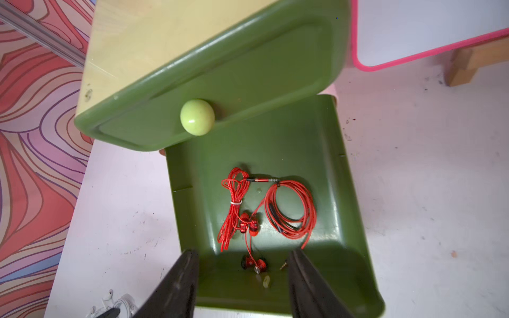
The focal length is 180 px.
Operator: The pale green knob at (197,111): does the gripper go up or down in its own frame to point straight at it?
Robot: You'd move up.
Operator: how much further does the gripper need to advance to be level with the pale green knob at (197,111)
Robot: Close to 6.1 cm.
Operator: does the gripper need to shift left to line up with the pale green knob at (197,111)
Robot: Yep
